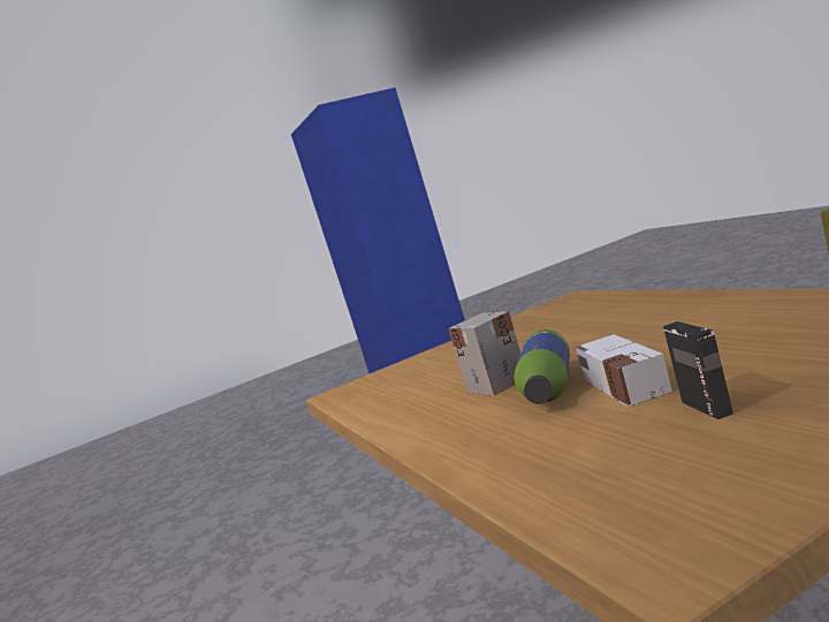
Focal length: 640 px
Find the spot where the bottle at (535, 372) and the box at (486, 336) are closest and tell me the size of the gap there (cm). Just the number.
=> 0.6
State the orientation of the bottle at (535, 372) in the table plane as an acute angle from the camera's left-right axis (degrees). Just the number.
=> 74
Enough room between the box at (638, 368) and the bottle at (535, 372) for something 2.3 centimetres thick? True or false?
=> False
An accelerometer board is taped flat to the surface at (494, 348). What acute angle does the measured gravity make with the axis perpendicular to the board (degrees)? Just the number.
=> 90
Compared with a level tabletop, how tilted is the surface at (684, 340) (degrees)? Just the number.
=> 90
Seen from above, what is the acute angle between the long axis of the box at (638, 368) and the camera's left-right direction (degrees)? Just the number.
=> 84
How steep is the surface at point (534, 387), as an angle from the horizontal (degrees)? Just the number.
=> 89
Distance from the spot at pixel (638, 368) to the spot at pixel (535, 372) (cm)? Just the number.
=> 11.3
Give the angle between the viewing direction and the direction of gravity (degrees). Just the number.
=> 81
